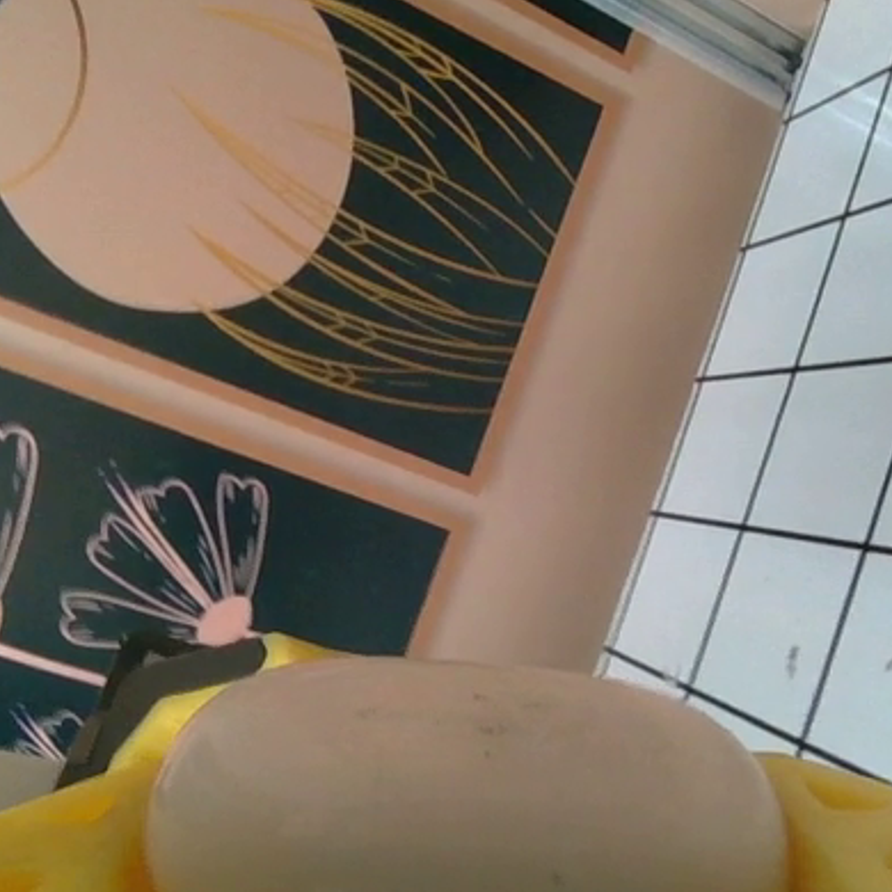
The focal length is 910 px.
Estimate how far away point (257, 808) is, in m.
0.070
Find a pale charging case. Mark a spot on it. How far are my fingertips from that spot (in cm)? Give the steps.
Where the fingertips would meet: at (456, 809), depth ≈ 9.3 cm
Pale charging case: at (460, 776), depth ≈ 7.1 cm
Forward = object depth - fingertip depth = 7.1 - 9.3 = -2.2 cm
Right of the fingertips ≈ 0.0 cm
Down from the fingertips ≈ -1.1 cm
Total distance = √(forward² + right² + down²) = √((-2.2)² + 0.0² + (-1.1)²) = 2.5 cm
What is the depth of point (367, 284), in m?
0.657
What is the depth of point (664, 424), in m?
0.664
